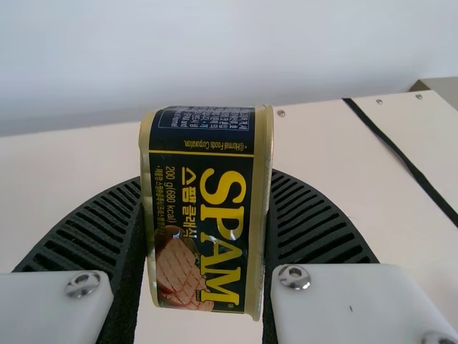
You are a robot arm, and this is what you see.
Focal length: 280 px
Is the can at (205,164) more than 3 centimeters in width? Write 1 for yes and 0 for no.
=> 1
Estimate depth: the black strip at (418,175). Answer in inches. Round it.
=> 18 inches
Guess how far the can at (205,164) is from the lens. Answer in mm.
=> 96 millimeters
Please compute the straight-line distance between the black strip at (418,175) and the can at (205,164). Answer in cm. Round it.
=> 49 centimeters
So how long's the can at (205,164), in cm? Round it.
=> 8 centimeters
